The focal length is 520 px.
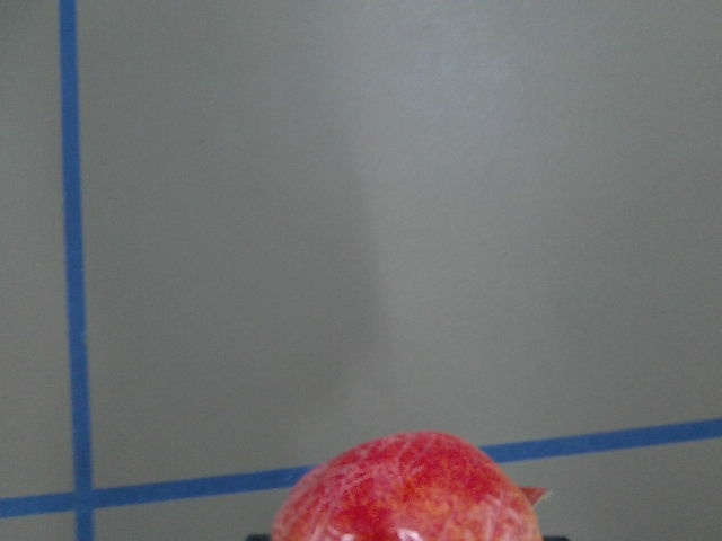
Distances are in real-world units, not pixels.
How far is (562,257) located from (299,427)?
0.566 ft

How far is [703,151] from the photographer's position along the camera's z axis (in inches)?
11.71

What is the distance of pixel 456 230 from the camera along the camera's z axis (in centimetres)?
29.2

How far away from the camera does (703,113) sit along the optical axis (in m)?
0.300

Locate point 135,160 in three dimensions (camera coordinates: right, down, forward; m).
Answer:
(-0.128, -0.061, 0.295)

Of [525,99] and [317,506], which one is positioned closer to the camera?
[317,506]

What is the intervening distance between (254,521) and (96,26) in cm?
29.3

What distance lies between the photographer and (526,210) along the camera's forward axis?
293 millimetres

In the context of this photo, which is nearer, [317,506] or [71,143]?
[317,506]

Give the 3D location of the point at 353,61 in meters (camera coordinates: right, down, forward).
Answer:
(-0.004, -0.120, 0.301)

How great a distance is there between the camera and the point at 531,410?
0.282m

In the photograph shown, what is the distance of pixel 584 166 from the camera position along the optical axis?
0.972ft

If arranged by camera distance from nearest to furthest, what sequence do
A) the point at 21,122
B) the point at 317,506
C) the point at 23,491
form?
the point at 317,506
the point at 23,491
the point at 21,122

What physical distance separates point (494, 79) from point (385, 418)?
0.663 feet

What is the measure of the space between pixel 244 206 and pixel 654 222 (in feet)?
0.760

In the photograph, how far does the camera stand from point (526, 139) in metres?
0.297

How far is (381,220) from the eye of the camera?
0.959ft

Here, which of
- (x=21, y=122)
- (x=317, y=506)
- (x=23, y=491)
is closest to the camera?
(x=317, y=506)

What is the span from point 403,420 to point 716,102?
25.7cm

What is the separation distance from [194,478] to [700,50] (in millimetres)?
375

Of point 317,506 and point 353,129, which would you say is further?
point 353,129

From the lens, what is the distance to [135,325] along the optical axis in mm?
285

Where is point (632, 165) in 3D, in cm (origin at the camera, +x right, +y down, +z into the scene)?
(15.5, -5.9, 29.6)
